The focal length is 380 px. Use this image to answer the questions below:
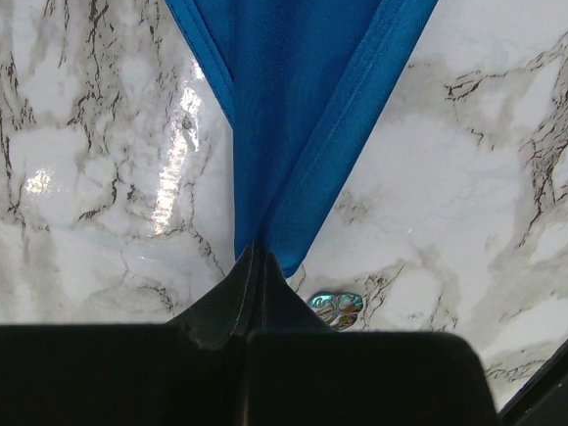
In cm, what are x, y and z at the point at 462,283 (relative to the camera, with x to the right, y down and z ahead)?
(8.4, 3.3, 18.1)

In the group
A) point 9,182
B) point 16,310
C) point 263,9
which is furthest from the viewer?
point 16,310

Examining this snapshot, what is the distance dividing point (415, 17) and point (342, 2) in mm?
25

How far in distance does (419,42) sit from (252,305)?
106mm

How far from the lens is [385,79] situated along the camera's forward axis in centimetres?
13.5

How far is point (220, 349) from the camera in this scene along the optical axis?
45mm

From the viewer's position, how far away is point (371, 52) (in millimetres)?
130

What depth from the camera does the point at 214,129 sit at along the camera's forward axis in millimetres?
143

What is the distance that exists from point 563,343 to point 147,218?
220 mm

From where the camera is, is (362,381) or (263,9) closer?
(362,381)

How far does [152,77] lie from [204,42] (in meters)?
0.02

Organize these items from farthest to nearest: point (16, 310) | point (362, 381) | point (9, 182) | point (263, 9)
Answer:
point (16, 310) → point (9, 182) → point (263, 9) → point (362, 381)

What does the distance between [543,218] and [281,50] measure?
133 millimetres

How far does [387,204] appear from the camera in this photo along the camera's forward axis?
160 millimetres

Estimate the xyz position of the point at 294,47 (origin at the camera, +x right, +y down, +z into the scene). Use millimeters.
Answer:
(3, -56, 129)

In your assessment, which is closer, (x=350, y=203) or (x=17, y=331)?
(x=17, y=331)

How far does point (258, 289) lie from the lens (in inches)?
4.01

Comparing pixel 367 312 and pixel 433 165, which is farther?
pixel 367 312

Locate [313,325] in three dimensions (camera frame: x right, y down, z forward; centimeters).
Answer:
(0.6, 2.3, 7.9)

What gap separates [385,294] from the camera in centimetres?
18.2

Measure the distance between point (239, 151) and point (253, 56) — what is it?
34 millimetres

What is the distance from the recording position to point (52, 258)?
16.5 centimetres

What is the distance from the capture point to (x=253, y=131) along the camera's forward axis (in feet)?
0.46
